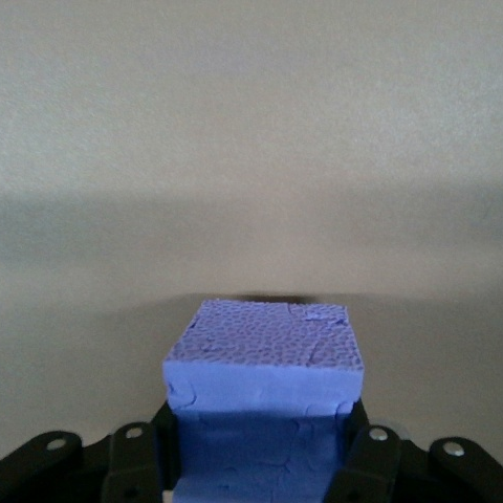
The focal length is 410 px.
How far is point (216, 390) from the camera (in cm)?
12.5
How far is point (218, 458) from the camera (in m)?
0.129
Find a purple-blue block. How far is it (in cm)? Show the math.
Pixel: (263, 376)
Edges: (169, 401), (357, 400)
Size in pixels = sqrt((357 - 169)**2 + (401 - 400)**2) = 188 px
Actual size ~ 5.8 cm
Distance = focal length * actual size / size in pixels = 410 * 5.8 / 188 = 12.6 cm
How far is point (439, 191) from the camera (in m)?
0.192
